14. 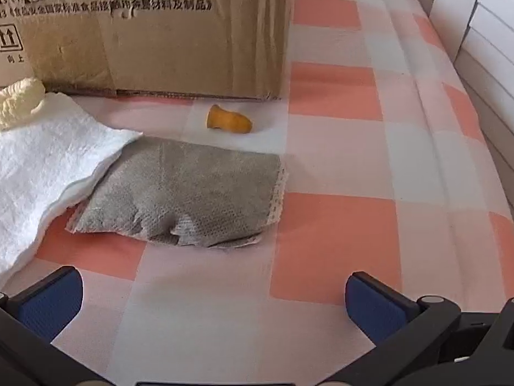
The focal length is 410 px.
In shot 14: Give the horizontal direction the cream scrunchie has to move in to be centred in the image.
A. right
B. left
A. right
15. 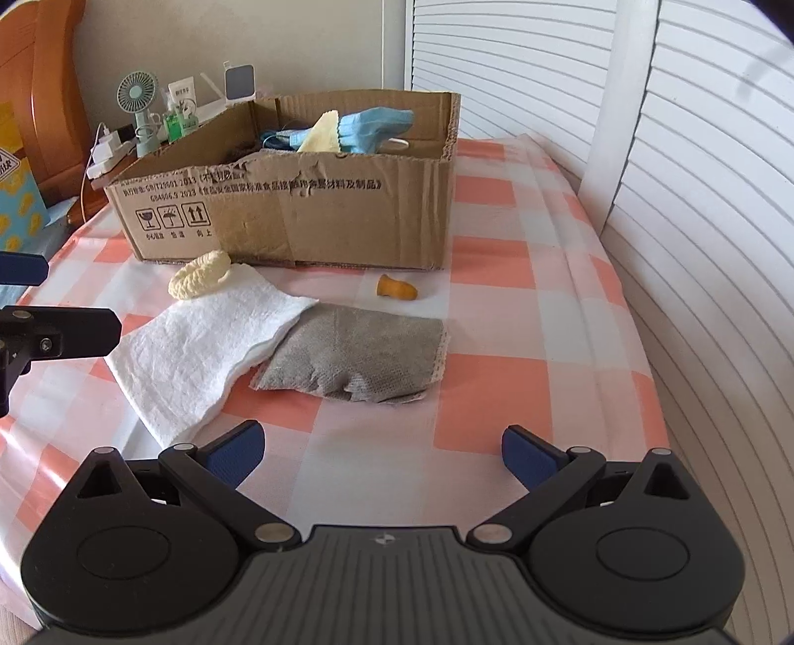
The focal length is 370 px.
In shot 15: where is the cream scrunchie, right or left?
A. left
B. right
A. left
